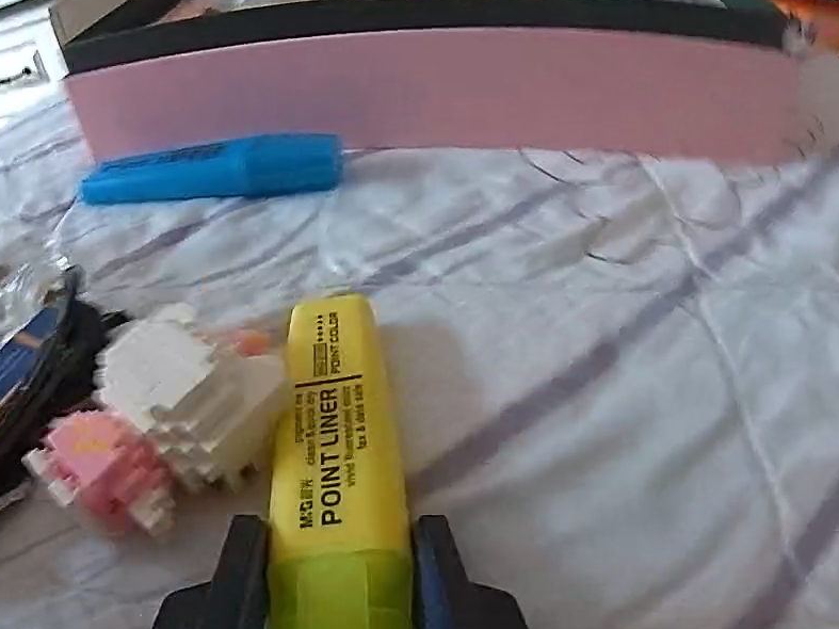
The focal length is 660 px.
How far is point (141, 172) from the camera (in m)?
0.228
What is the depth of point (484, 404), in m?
0.143
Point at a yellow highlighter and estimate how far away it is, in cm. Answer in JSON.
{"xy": [337, 483], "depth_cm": 11.8}
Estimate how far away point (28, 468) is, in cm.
14.6
